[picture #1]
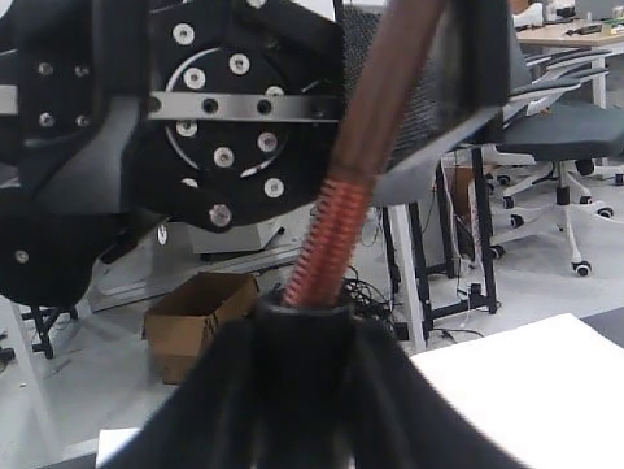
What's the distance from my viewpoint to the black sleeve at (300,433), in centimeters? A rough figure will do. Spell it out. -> Eleven centimetres
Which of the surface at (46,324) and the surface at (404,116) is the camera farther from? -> The surface at (46,324)
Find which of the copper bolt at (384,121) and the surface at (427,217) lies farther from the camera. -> The surface at (427,217)
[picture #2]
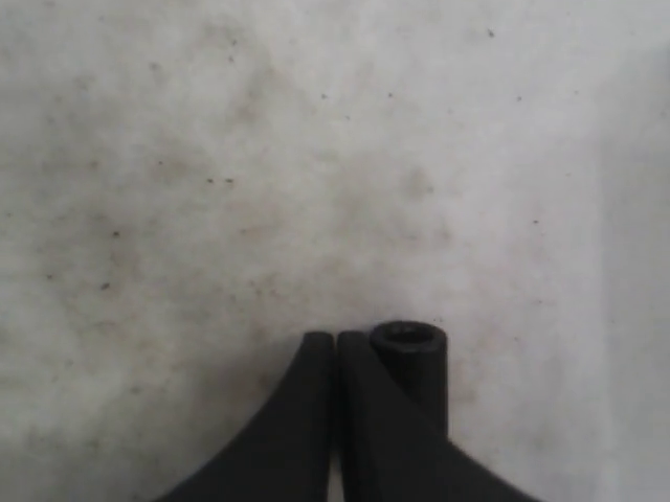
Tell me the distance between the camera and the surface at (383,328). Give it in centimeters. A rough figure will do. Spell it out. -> Twelve centimetres
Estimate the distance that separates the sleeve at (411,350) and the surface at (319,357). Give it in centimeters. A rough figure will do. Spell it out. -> Two centimetres
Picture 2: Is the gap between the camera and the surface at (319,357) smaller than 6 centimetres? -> No
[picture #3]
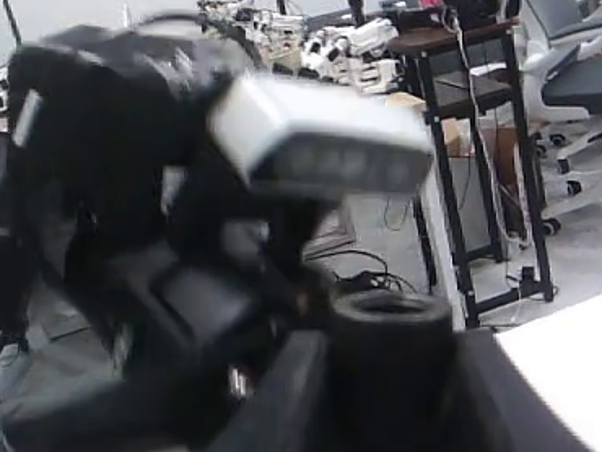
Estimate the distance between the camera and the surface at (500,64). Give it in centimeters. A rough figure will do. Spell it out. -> Two hundred twenty-eight centimetres
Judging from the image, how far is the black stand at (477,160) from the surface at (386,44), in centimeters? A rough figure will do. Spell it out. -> Sixty centimetres
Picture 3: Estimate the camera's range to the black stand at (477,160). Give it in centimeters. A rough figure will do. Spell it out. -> Two hundred forty-eight centimetres
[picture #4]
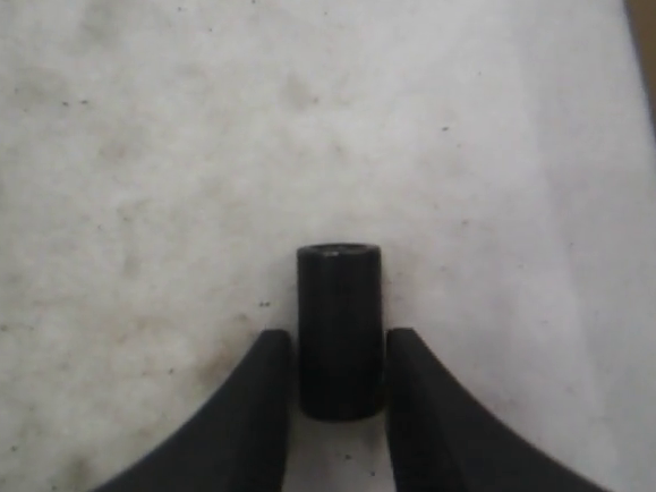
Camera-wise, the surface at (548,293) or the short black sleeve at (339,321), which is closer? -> The short black sleeve at (339,321)
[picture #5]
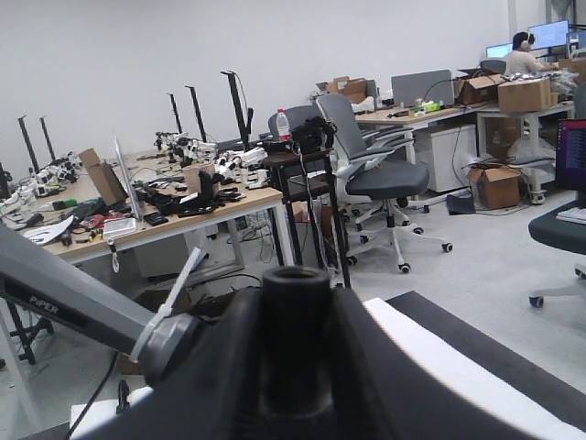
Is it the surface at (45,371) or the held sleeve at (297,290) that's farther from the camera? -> The surface at (45,371)
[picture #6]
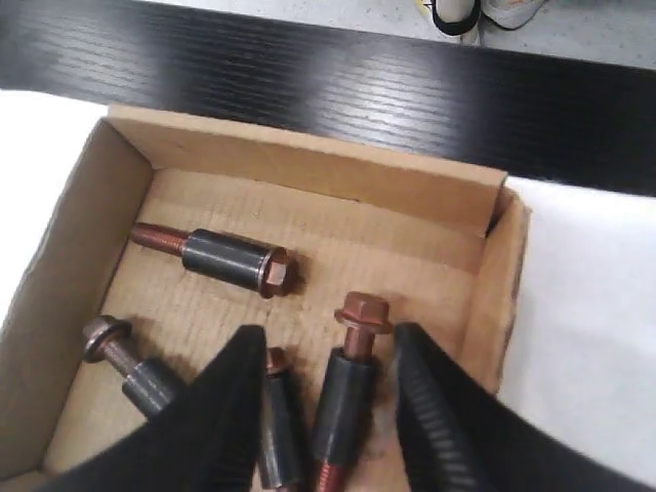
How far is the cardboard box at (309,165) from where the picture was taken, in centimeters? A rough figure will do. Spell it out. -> Nineteen centimetres
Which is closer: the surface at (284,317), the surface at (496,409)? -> The surface at (496,409)
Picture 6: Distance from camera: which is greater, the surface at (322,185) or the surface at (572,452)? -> The surface at (322,185)
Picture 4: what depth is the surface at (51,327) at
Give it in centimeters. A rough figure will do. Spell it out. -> Twelve centimetres
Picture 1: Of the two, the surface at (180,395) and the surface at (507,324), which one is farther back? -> The surface at (507,324)
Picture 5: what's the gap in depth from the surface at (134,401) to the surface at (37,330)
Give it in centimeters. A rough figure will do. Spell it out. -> One hundred eighty-two centimetres
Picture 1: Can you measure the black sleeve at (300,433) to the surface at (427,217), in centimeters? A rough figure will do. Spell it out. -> Two hundred forty-six centimetres
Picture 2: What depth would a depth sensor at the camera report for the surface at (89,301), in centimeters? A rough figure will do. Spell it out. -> Ten centimetres
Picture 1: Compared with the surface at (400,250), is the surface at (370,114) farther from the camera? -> No
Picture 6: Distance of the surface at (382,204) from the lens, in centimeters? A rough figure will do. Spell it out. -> Twenty centimetres
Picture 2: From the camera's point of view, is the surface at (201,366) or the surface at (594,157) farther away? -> The surface at (594,157)
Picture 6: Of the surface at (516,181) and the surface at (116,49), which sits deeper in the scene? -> The surface at (116,49)
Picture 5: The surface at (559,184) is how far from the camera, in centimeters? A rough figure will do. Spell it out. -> Two hundred ten centimetres
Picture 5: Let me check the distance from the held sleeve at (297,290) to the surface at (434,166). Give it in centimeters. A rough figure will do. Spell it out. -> Three hundred seventy-seven centimetres
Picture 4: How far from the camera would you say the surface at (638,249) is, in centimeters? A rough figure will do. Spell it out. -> Thirteen centimetres
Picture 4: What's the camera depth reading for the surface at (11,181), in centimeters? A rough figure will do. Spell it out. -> Twelve centimetres
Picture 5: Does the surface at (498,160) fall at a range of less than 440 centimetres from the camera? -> Yes
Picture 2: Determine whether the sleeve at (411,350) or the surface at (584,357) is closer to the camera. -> The sleeve at (411,350)
